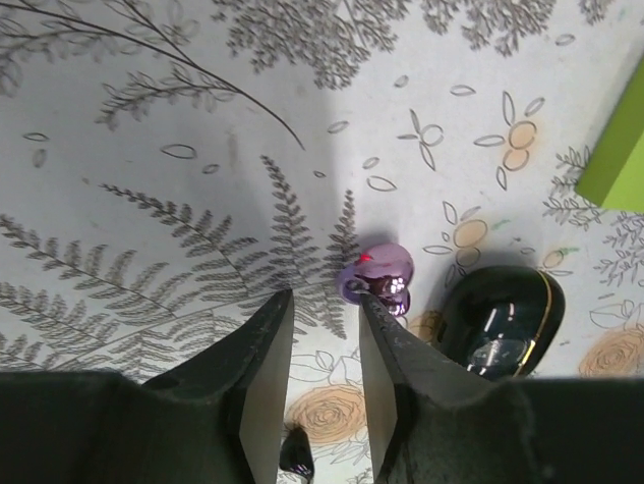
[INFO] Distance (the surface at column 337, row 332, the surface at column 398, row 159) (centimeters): 7
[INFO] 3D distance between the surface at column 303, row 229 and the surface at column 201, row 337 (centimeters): 5
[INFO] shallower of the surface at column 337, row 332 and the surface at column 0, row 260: surface at column 0, row 260
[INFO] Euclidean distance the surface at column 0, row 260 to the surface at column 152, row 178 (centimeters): 5
